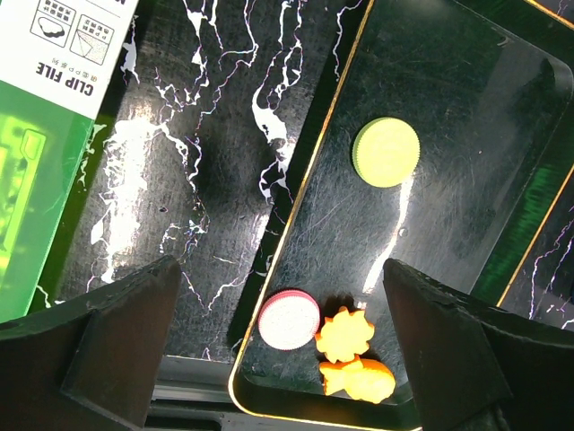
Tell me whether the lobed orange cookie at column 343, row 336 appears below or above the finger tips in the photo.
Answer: below
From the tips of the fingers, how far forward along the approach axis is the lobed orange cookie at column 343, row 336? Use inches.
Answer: 0.7
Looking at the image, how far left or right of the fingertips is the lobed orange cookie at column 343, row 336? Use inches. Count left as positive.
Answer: -1.6
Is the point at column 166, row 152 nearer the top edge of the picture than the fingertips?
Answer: yes
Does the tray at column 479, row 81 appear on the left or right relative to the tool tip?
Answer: right
